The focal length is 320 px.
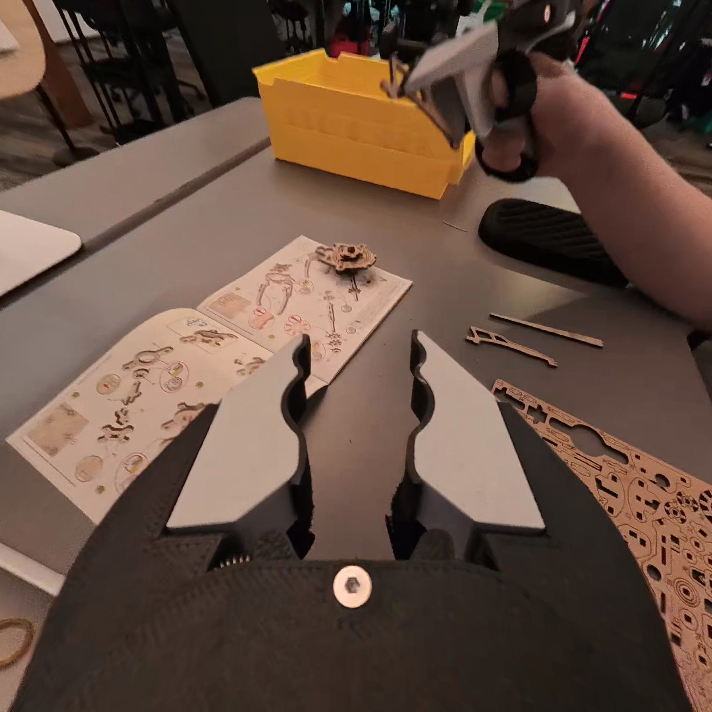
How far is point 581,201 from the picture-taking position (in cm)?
30.8

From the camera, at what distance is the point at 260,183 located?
450 mm

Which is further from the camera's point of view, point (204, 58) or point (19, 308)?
point (204, 58)

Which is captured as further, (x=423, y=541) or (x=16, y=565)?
(x=16, y=565)

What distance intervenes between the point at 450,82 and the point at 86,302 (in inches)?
13.47

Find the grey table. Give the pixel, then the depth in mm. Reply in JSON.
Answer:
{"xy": [394, 230], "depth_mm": 398}

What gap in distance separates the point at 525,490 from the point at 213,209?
442 mm

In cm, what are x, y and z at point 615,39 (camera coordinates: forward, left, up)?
(167.1, -134.2, 162.6)

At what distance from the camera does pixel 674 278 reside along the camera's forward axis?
303mm

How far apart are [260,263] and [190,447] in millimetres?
286

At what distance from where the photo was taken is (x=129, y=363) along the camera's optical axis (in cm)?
22.9

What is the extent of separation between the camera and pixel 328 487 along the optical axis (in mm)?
197

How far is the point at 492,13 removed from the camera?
5.744 ft

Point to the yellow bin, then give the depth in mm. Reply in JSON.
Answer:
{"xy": [352, 119], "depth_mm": 419}

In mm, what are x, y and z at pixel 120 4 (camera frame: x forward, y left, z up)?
(1364, 956, 1421)

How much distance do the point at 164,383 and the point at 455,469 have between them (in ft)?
0.70

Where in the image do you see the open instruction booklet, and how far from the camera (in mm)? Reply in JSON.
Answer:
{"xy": [212, 354], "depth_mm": 236}

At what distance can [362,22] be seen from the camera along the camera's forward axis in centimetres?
355.9

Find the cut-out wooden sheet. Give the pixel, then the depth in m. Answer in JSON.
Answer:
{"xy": [641, 519], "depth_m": 0.194}

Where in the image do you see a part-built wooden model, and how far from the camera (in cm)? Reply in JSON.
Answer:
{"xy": [346, 257], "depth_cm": 32.6}

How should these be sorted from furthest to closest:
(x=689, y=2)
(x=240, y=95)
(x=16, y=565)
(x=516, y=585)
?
(x=689, y=2)
(x=240, y=95)
(x=16, y=565)
(x=516, y=585)

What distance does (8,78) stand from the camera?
0.25 metres
